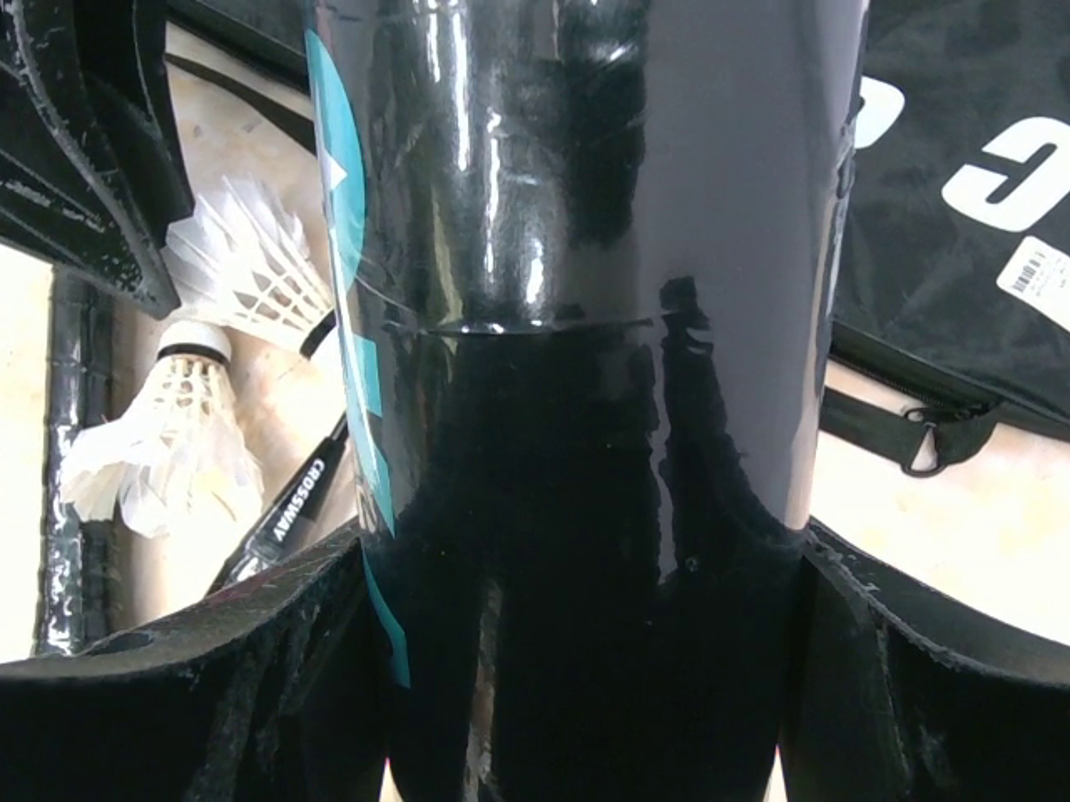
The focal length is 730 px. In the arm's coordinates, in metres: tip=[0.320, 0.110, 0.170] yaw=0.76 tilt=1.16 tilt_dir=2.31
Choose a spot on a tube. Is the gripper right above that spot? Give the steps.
Tube: pixel (585, 149)
Where the gripper would land: (590, 505)
Offset right in the picture ~ -0.005 m
Offset up in the picture ~ 0.017 m
Picture right, in the arm's axes = (cos(yaw), sin(yaw)) = (cos(0.76), sin(0.76)) = (0.725, 0.689)
Picture up, in the arm's axes = (-sin(yaw), cos(yaw)) = (-0.689, 0.725)
Move = offset right * picture right + offset up * picture up = -0.005 * (0.725, 0.689) + 0.017 * (-0.689, 0.725) = (-0.015, 0.009) m
New position = tip + move = (0.320, 0.110) + (-0.015, 0.009) = (0.305, 0.119) m
Length of the move = sqrt((-0.015)**2 + 0.009**2) = 0.017 m
Lined up (within 0.02 m)? 0.017 < 0.02, so yes
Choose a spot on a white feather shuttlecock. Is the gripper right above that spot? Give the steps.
White feather shuttlecock: pixel (251, 288)
Where the gripper would land: (590, 505)
Offset right in the picture ~ -0.129 m
Offset up in the picture ~ 0.101 m
Picture right, in the arm's axes = (cos(yaw), sin(yaw)) = (cos(0.76), sin(0.76)) = (0.725, 0.689)
Picture up, in the arm's axes = (-sin(yaw), cos(yaw)) = (-0.689, 0.725)
Move = offset right * picture right + offset up * picture up = -0.129 * (0.725, 0.689) + 0.101 * (-0.689, 0.725) = (-0.163, -0.016) m
New position = tip + move = (0.320, 0.110) + (-0.163, -0.016) = (0.157, 0.094) m
Length of the move = sqrt((-0.163)**2 + (-0.016)**2) = 0.164 m
Lined up (within 0.02 m)? 0.164 >= 0.02, so no
